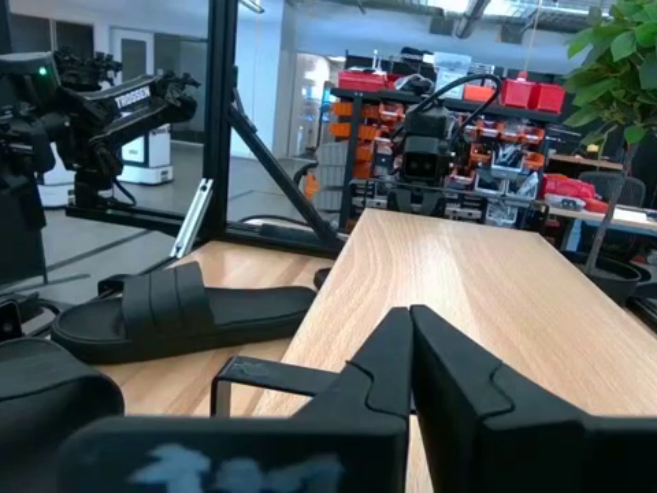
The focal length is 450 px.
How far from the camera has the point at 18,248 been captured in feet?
6.774

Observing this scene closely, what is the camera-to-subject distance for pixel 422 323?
0.090 meters

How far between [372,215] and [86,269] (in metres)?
2.321

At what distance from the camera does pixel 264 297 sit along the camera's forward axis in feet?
1.692

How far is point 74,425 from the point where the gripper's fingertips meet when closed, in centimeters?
27.2

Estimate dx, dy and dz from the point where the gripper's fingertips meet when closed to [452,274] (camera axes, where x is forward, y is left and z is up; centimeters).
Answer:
(21.3, -7.3, -0.2)

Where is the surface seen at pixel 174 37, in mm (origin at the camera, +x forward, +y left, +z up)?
(4208, 1421, 1942)

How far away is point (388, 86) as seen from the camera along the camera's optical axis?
7.680 feet

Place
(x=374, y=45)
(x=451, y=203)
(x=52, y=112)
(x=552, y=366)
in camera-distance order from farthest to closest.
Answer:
1. (x=374, y=45)
2. (x=52, y=112)
3. (x=451, y=203)
4. (x=552, y=366)

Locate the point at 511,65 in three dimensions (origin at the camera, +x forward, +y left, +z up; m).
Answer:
(3.994, -1.718, 1.702)

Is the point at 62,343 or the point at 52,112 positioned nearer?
the point at 62,343

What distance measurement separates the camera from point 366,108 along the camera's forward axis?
2388 millimetres

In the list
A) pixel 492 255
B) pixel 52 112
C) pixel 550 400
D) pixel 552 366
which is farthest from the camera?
pixel 52 112

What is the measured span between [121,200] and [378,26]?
3951 millimetres

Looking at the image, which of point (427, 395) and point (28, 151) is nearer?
point (427, 395)

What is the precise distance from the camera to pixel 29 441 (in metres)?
0.275

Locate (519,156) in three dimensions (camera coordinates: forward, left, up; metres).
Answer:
(1.962, -0.881, 0.413)

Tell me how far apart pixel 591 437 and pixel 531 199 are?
2.139 m

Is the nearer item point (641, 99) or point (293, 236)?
point (641, 99)

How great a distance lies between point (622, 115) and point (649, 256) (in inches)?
99.72

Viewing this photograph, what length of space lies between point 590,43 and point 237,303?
479mm

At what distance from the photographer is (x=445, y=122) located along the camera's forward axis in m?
0.574

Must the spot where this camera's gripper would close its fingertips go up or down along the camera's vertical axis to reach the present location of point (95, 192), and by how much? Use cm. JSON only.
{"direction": "up", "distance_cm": 11.3}

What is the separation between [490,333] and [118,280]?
47.2 cm

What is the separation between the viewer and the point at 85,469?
0.037m

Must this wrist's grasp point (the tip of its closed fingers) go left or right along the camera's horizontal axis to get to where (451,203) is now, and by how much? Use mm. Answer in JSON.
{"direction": "right", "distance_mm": 137}

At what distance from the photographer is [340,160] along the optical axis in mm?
2568
